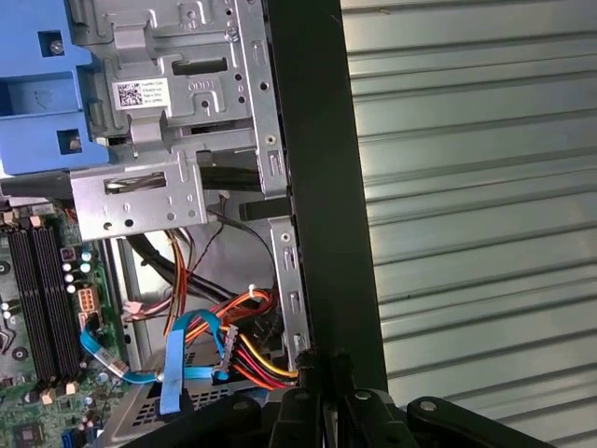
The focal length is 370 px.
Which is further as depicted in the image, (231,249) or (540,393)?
(540,393)

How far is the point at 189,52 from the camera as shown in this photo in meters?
0.178

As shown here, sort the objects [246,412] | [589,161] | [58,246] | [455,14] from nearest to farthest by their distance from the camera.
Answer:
1. [246,412]
2. [58,246]
3. [455,14]
4. [589,161]

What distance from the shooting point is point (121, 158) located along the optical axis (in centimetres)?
17.7

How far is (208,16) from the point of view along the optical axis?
0.177 meters

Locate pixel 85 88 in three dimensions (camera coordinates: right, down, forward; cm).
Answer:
(-9.8, -6.5, 16.8)

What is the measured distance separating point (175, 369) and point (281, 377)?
49 millimetres

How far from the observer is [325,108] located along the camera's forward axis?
17.7 centimetres

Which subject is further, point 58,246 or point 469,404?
point 469,404

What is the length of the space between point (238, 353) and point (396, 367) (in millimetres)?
258

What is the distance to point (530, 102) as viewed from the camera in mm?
379

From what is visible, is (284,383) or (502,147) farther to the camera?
(502,147)

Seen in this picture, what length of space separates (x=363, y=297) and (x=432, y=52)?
290mm

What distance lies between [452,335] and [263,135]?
0.319 m

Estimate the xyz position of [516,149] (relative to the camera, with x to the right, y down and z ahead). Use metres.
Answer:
(0.227, -0.082, 0.381)

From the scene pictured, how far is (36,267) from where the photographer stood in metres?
0.306

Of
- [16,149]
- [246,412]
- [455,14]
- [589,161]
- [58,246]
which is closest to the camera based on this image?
[246,412]

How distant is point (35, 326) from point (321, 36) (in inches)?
12.58

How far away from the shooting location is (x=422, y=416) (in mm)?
104

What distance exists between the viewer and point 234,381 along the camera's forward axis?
0.255m

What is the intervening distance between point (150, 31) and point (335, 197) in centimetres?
11.8

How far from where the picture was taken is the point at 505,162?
38.0cm

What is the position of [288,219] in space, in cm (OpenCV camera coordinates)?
(-0.5, -0.4, 18.4)
